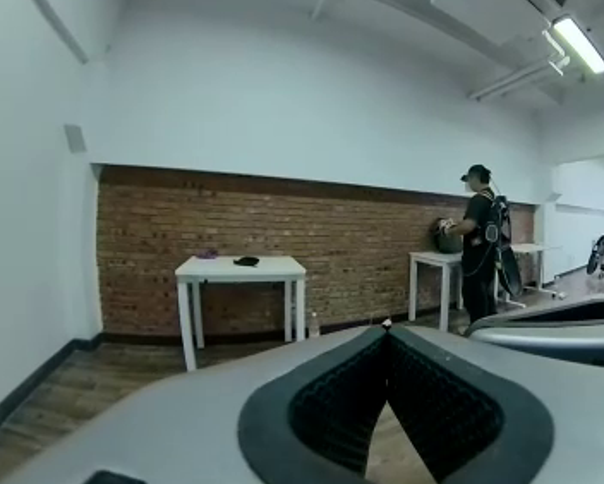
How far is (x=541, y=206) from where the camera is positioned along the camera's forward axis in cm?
305.7

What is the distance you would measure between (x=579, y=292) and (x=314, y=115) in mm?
4834

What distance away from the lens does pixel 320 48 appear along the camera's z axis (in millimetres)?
2069

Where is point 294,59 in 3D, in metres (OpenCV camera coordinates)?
(-0.156, -1.627, 2.038)

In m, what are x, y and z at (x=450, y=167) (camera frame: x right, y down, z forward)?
(1.665, -0.841, 2.520)

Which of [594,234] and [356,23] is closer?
[356,23]

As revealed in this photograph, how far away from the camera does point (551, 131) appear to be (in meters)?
2.648

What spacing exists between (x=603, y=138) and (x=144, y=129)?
214.14 inches

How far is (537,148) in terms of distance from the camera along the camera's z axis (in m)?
2.949

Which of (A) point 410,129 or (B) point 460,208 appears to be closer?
(A) point 410,129

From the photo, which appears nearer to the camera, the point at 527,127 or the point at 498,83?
the point at 498,83

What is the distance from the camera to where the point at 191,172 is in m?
2.116

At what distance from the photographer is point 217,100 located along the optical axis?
1.953 m

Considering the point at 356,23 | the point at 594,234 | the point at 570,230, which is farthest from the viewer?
the point at 594,234

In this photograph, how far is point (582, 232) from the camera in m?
3.468

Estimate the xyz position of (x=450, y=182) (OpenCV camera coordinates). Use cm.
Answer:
(165.8, -65.5, 253.5)

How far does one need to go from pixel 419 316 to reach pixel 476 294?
87.2 centimetres

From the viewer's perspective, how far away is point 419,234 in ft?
8.697

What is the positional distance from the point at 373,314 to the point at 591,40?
141.51 inches

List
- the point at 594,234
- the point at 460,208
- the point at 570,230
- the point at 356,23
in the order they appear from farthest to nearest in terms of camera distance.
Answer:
the point at 594,234
the point at 570,230
the point at 460,208
the point at 356,23

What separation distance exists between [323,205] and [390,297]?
3.977ft

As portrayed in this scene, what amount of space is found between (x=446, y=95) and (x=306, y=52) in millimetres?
1759

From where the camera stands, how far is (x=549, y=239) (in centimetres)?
306.8
